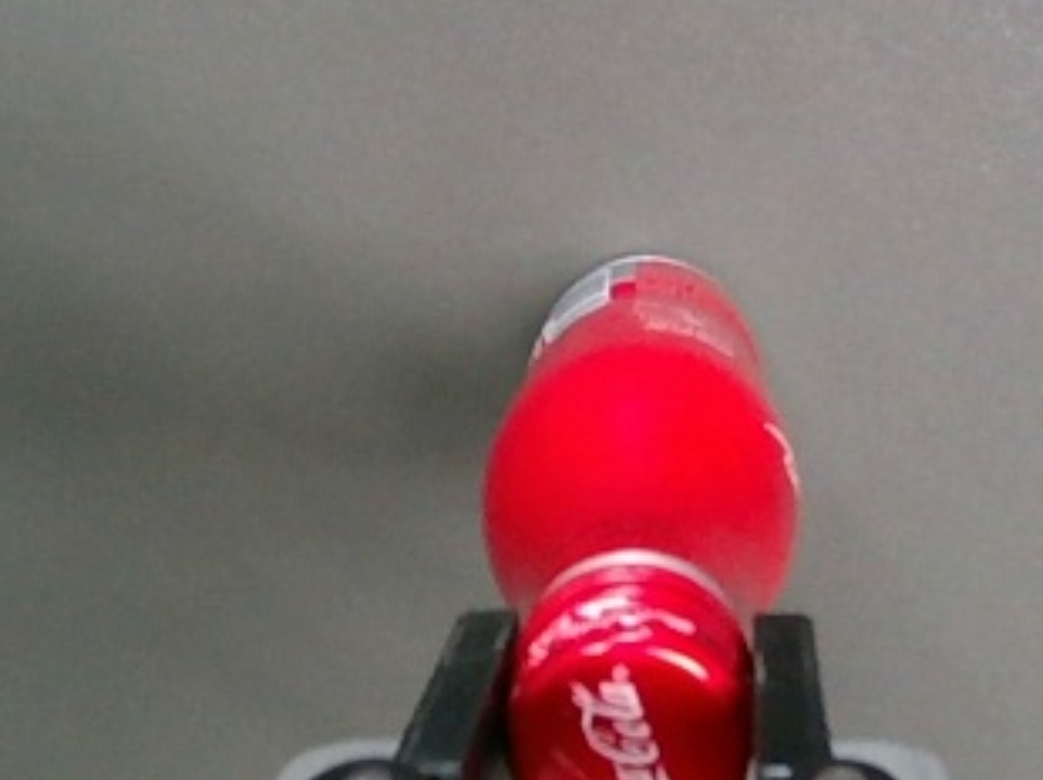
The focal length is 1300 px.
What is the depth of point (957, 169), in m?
0.310
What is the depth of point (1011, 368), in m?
0.319
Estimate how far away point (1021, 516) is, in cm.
32.5
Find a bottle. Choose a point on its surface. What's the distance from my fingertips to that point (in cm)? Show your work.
Where the fingertips would meet: pixel (617, 685), depth ≈ 15.5 cm
Bottle: pixel (640, 465), depth ≈ 17.2 cm
Ahead = object depth - fingertip depth = 17.2 - 15.5 = 1.7 cm
Right of the fingertips ≈ 0.2 cm
Down from the fingertips ≈ -2.3 cm
Distance = sqrt(ahead^2 + right^2 + down^2) = sqrt(1.7^2 + 0.2^2 + (-2.3)^2) = 2.9 cm
